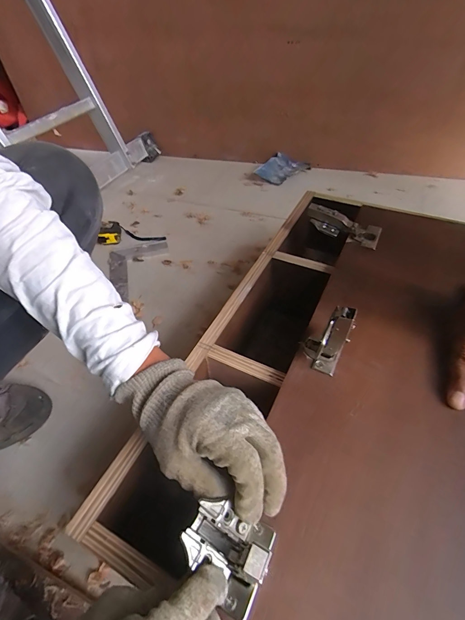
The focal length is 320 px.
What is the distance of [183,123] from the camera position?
1.12 metres

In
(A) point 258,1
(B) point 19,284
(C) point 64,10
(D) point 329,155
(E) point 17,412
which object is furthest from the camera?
(D) point 329,155

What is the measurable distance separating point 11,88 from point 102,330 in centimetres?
125.4

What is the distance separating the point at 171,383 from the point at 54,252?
152mm

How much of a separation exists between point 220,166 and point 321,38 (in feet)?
1.44

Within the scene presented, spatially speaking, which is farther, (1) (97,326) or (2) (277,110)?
(2) (277,110)

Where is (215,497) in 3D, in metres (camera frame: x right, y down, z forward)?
(-0.013, 0.142, 0.243)

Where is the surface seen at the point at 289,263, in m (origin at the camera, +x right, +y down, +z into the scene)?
(0.091, -0.075, 0.514)

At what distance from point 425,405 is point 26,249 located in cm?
39.4

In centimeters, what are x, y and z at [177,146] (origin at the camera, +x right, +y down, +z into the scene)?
(-19.9, -58.7, 115.6)

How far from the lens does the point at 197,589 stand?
0.20 m

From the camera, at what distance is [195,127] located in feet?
3.69

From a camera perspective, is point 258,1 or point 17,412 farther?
point 258,1

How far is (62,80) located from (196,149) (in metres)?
0.48

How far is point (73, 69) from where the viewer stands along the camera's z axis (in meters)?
0.87

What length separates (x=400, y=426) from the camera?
30.9cm

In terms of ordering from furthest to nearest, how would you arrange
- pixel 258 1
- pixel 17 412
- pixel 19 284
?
pixel 258 1 → pixel 17 412 → pixel 19 284

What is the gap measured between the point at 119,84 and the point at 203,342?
3.588 ft

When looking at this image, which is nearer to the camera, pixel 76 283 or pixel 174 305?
pixel 76 283

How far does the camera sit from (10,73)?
105.5cm

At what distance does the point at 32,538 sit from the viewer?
397 millimetres

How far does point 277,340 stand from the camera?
622 mm

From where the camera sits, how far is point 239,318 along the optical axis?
25.23 inches
